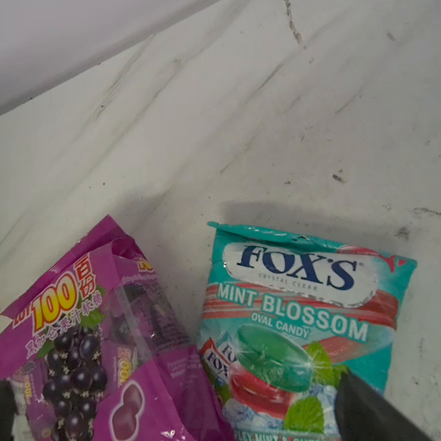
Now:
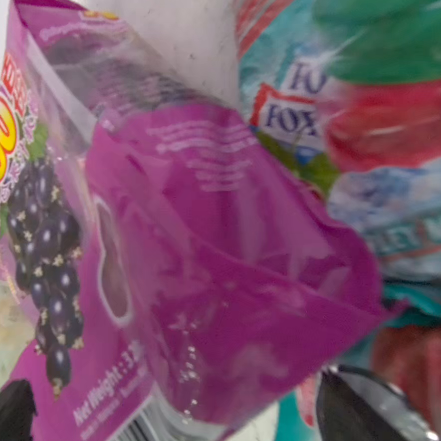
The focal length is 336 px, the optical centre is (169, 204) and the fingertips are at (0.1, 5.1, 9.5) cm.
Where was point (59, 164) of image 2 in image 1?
[103, 341]
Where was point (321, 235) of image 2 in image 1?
[218, 424]
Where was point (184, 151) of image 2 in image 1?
[179, 379]
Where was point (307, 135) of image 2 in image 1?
[223, 374]
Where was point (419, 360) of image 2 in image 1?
out of view
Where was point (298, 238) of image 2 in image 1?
[208, 422]
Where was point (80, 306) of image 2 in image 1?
[93, 426]
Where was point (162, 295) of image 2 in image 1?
out of view
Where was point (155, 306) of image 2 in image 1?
out of view
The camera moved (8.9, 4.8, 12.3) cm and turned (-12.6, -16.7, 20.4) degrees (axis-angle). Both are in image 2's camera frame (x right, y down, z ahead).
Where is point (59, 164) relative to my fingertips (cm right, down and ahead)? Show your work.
Same point in image 1: (103, 341)
Lens distortion: small
Without the rotation = (103, 341) rotated by (12.6, 16.7, -20.4) degrees = (237, 259)
Disparity in x = 237 - 59 = 178 px
Pixels from centre = 237 - 169 = 68 px
Depth = (focal length · move right - pixels from centre · move ahead) / disparity = (336 · 8.9 - 68 · 12.3) / 178 = (2990.4 - 836.4) / 178 = 2154 / 178 = 12.1 cm
Right of the camera = (x - centre x) · depth / focal length = (59 - 169) · 12.1 / 336 = -4.0 cm
Down from the camera = (y - centre y) · depth / focal length = (164 - 204) · 12.1 / 336 = -1.4 cm
From the fingertips = (right, down, depth) - fingertips = (-4.0, -1.4, 12.1) - (0.1, 5.1, 9.5) = (-4.1, -6.5, 2.6) cm
Between the fingers? no
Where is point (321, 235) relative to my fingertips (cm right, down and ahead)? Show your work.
Same point in image 1: (218, 424)
Lens distortion: small, but non-square pixels can throw off triangulation
Estimated depth ≈ 9.3 cm
Right of the camera = (x - centre x) · depth / focal length = (321 - 169) · 9.3 / 336 = 4.2 cm
Down from the camera = (y - centre y) · depth / focal length = (235 - 204) · 9.3 / 336 = 0.9 cm
From the fingertips = (right, down, depth) - fingertips = (4.2, 0.9, 9.3) - (0.1, 5.1, 9.5) = (4.1, -4.2, -0.2) cm
Between the fingers? no
